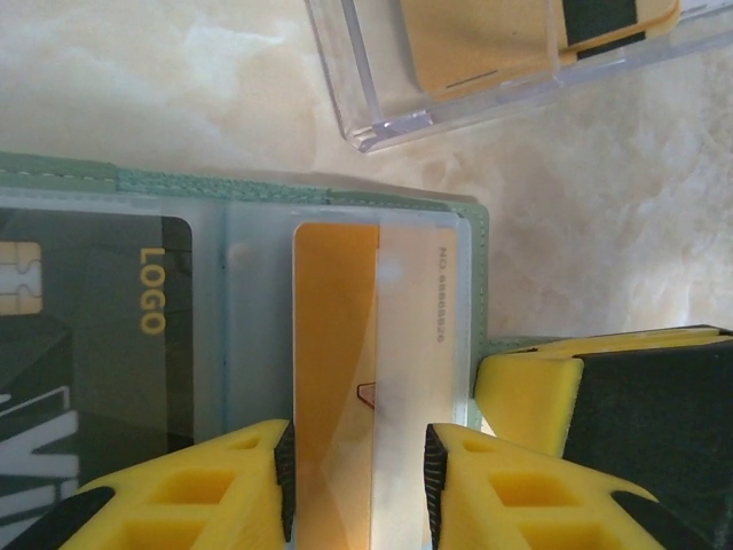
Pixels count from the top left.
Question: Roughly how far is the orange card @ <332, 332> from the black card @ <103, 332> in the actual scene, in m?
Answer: 0.04 m

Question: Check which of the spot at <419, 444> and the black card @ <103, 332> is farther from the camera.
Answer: The spot at <419, 444>

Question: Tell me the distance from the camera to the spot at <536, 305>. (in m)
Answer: 0.16 m

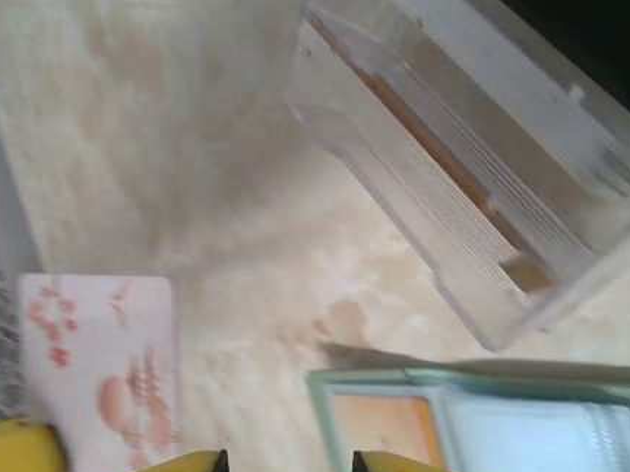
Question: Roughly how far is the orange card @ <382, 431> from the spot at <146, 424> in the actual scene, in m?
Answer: 0.16 m

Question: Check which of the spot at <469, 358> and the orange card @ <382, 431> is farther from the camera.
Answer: The orange card @ <382, 431>

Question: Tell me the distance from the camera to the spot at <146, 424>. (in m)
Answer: 0.12 m

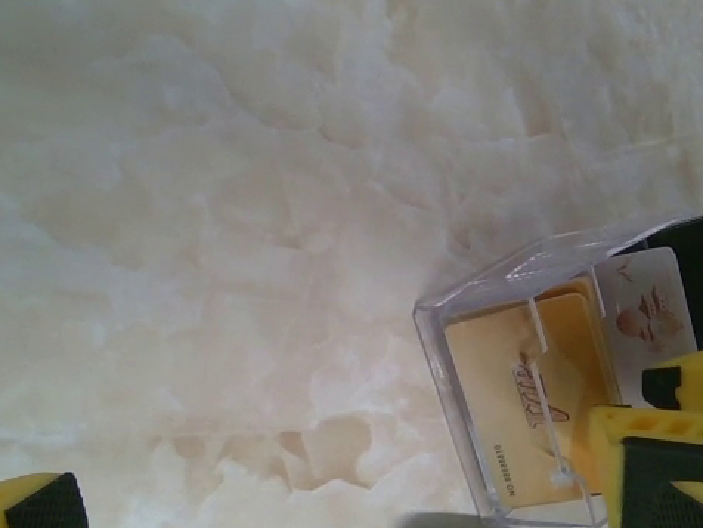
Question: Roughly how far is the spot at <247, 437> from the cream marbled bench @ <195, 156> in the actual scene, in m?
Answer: 0.09 m

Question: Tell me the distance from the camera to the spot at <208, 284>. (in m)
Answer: 0.19 m

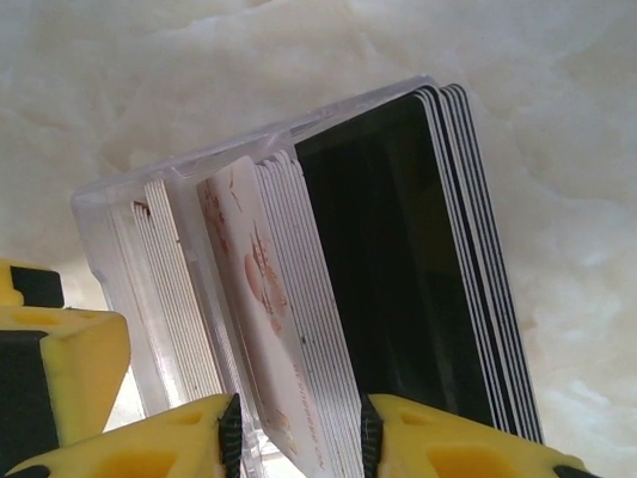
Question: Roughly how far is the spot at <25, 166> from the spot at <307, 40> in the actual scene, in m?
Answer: 0.12 m

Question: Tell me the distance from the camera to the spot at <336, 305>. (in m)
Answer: 0.11 m

